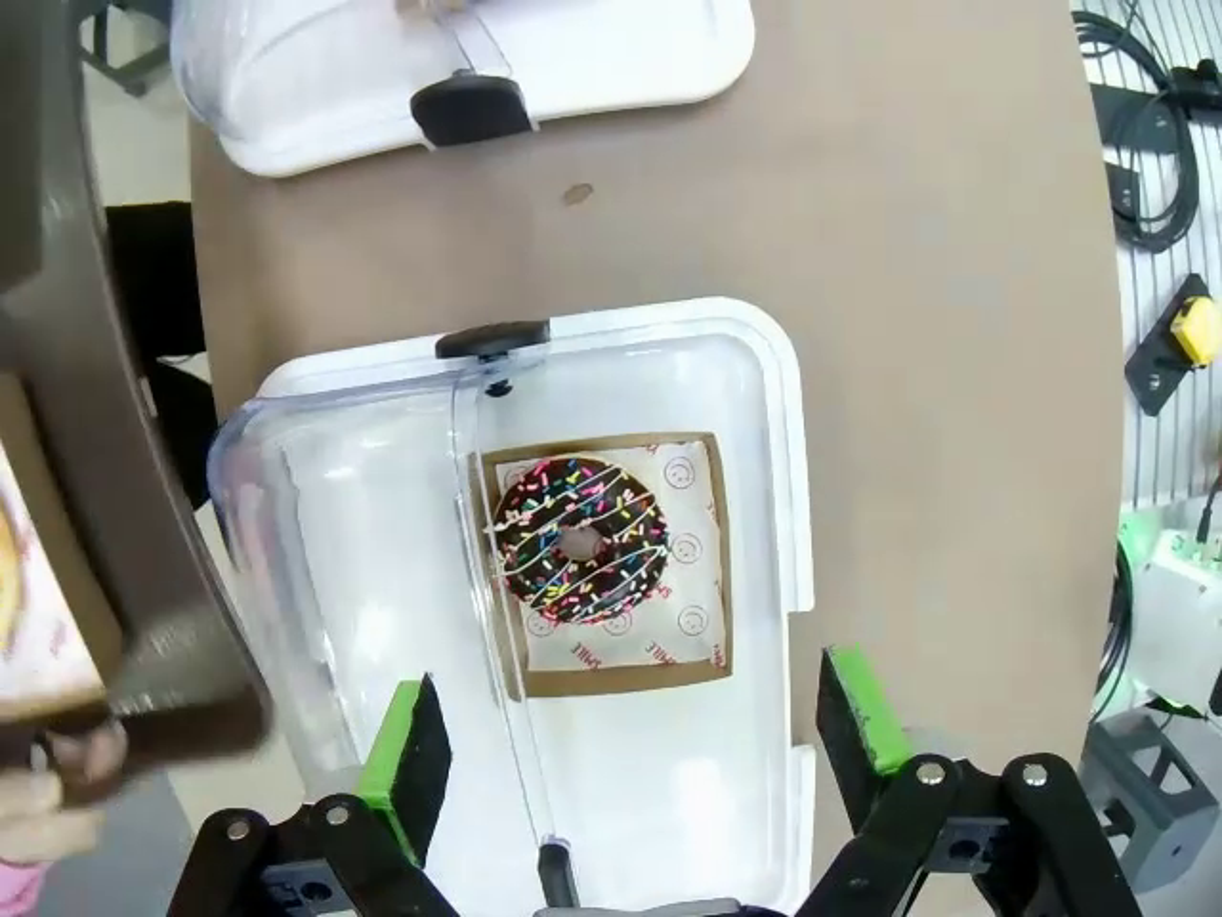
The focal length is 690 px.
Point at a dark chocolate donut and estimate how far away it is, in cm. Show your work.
Pixel: (579, 526)
Edge pixels: (495, 539), (667, 539)
Apparent size = 667 - 495 = 172 px
Real size ~ 9.0 cm
Depth = focal length * real size / apparent size = 690 * 9.0 / 172 = 36.1 cm
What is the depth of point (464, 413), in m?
0.369
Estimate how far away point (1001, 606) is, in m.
0.411
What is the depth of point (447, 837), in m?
0.438
